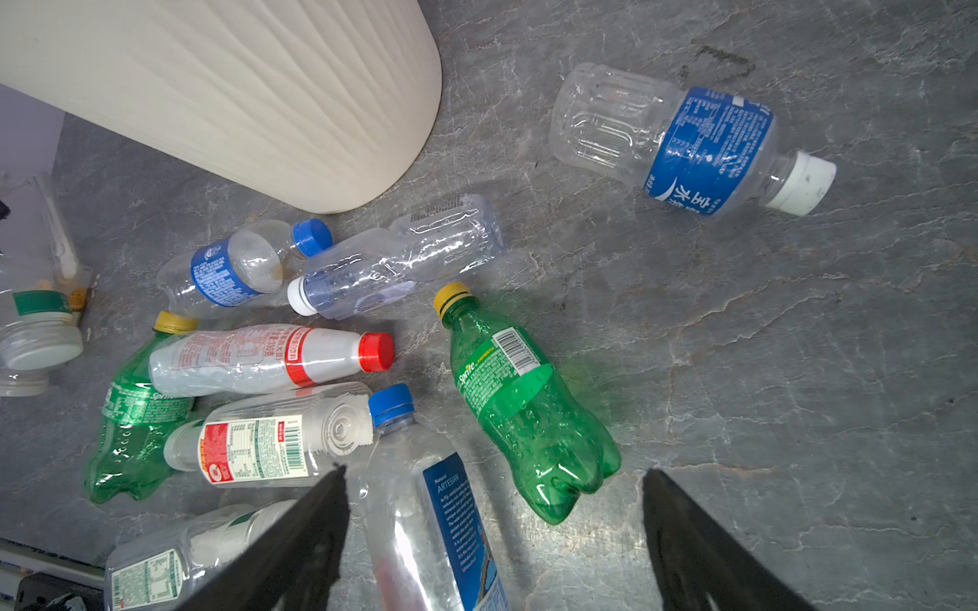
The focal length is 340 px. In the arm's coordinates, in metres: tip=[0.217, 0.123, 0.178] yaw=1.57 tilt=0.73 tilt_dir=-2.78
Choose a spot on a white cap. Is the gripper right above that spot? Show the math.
White cap: at (805, 185)
Going straight down, the gripper lands at: (547, 428)
Gap right in the image ≈ 0.147 m
Gap up in the image ≈ 0.124 m
Image right, in the arm's axes = (cos(yaw), sin(yaw)) = (cos(1.57), sin(1.57)) = (0.001, 1.000)
Image up, in the arm's axes = (-sin(yaw), cos(yaw)) = (-1.000, 0.001)
Move = gap right × image right + gap up × image up = 0.147 × (0.001, 1.000) + 0.124 × (-1.000, 0.001) = (-0.124, 0.147) m
Goal = tip + move = (0.217, 0.123) + (-0.124, 0.147) = (0.093, 0.270) m
Length of the move = √((-0.124)² + 0.147²) = 0.192 m
Lined up (within 0.02 m)? 0.192 ≥ 0.02, so no
